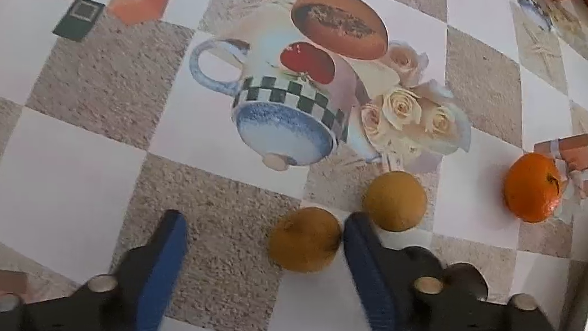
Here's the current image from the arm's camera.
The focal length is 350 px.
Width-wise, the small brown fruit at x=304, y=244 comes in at 2.5cm.
